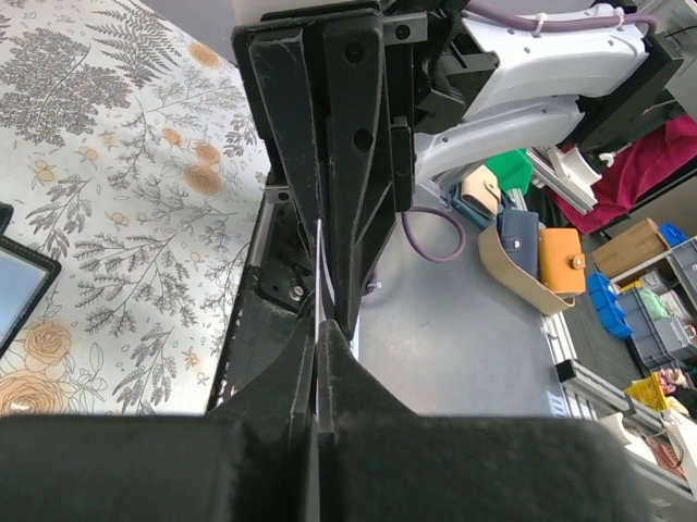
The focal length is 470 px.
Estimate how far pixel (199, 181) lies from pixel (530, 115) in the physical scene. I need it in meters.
0.317 meters

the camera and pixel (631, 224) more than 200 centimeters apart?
yes

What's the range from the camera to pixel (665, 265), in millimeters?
3869 millimeters

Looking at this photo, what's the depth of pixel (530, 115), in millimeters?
434 millimeters

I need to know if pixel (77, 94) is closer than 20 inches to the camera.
yes

